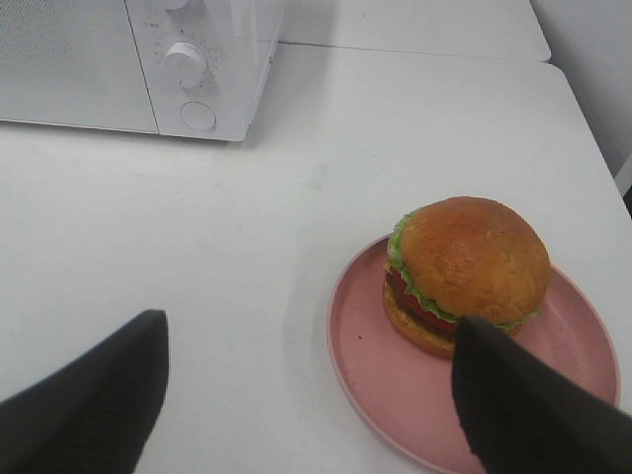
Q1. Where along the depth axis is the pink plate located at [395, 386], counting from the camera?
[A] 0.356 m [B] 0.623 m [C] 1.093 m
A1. A

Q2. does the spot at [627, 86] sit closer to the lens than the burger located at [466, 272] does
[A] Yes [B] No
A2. B

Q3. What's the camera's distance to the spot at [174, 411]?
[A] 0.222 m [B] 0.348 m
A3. B

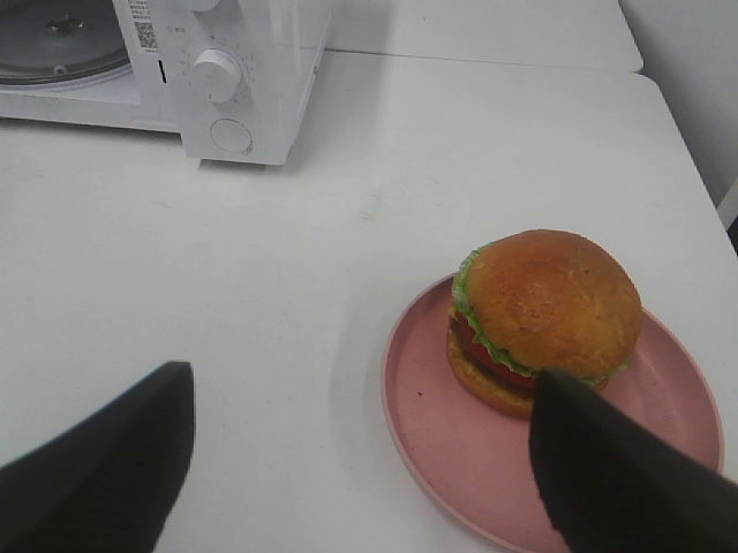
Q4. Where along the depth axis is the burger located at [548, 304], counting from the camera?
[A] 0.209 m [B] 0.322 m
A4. B

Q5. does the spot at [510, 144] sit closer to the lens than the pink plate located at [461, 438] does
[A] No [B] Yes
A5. A

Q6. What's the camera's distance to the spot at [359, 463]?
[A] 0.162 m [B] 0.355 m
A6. B

